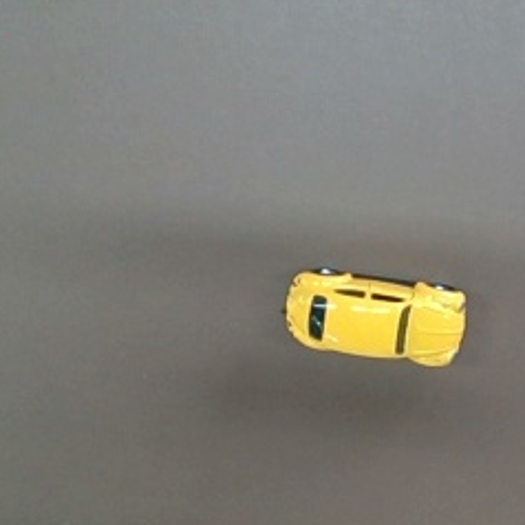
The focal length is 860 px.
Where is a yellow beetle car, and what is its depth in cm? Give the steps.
Location: (343, 312)
Opposite edges: (288, 303), (464, 330)
Size in pixels = sqrt((464 - 288)^2 + (330 - 303)^2) = 178 px
Actual size ≈ 10.5 cm
Depth = focal length * actual size / size in pixels = 860 * 10.5 / 178 = 50.7 cm
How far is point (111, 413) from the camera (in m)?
0.54
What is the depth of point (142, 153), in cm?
50.7
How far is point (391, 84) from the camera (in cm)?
49.6
